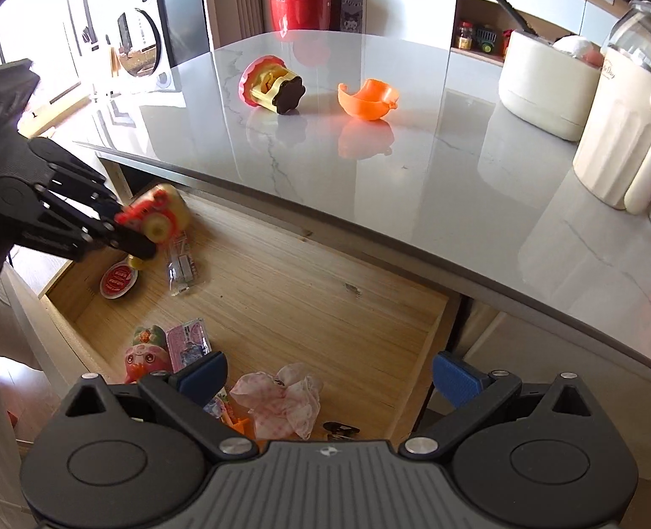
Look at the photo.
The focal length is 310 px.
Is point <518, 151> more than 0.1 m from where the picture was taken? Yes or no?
Yes
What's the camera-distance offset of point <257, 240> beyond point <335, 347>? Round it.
0.05 m
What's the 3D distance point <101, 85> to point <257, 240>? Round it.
2.48 m
